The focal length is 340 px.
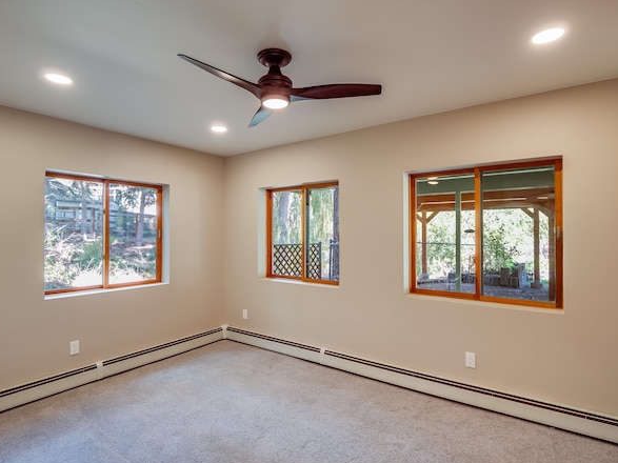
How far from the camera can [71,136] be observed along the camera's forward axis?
126 inches

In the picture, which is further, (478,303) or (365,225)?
(365,225)

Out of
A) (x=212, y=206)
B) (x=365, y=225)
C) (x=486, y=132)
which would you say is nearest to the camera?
(x=486, y=132)

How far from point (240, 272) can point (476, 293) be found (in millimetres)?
2807

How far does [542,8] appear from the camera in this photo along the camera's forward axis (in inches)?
64.0

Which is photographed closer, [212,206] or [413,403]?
[413,403]

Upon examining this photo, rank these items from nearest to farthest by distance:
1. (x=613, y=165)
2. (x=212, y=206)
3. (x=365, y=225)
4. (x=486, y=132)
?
(x=613, y=165) → (x=486, y=132) → (x=365, y=225) → (x=212, y=206)

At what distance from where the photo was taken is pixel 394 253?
3.25 m

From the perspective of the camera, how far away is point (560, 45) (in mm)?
1944

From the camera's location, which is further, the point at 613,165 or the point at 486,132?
the point at 486,132

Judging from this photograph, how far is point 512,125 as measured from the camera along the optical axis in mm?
2679

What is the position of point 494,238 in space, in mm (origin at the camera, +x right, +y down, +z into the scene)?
(1570, 59, 2905)

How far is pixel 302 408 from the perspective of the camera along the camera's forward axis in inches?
108

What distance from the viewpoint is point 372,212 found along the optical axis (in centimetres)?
339

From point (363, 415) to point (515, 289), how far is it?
1582 mm

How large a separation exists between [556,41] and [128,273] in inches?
163

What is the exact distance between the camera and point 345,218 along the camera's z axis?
11.7ft

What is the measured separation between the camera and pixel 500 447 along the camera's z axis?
2.22m

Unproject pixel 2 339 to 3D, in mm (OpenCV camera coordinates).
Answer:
(-2466, 870, 2787)

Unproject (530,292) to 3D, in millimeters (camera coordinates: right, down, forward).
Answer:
(1764, 484, 2731)

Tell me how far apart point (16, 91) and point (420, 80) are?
2918 mm

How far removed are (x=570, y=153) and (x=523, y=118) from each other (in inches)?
16.4

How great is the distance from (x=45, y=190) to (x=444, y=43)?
3422mm
